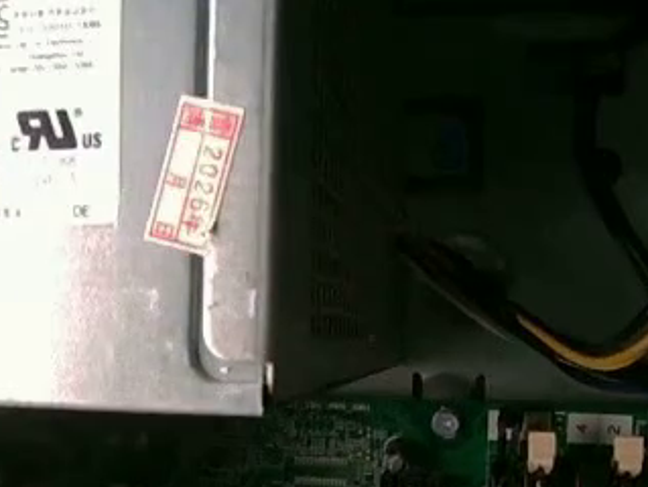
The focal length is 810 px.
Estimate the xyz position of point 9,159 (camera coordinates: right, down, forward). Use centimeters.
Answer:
(-3.3, -0.9, 8.8)

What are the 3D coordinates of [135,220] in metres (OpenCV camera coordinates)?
(-0.019, -0.002, 0.084)

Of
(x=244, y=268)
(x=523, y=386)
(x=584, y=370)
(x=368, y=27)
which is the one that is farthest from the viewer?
(x=523, y=386)

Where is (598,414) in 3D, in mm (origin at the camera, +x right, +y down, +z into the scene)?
(73, 46, 209)

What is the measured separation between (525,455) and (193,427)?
0.094 meters

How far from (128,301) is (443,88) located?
171mm

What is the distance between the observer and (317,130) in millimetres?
103

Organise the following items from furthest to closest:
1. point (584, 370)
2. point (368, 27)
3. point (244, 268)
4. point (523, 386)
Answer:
1. point (523, 386)
2. point (584, 370)
3. point (368, 27)
4. point (244, 268)

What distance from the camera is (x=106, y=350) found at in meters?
0.083

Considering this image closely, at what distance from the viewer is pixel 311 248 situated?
100 millimetres

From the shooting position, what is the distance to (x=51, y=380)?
84 mm

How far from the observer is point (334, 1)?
11.7 cm

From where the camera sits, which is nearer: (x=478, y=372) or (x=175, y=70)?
(x=175, y=70)

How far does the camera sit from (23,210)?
0.285 ft

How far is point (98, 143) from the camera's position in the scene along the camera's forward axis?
0.086 metres

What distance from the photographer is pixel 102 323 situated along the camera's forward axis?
8.4cm

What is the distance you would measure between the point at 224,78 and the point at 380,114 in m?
0.096

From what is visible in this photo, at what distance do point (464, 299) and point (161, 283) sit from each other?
0.132m

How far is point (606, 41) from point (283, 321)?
17.8 centimetres

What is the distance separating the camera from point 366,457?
0.219 metres

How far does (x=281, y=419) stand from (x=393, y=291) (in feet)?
0.180

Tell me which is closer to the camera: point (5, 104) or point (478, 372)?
point (5, 104)
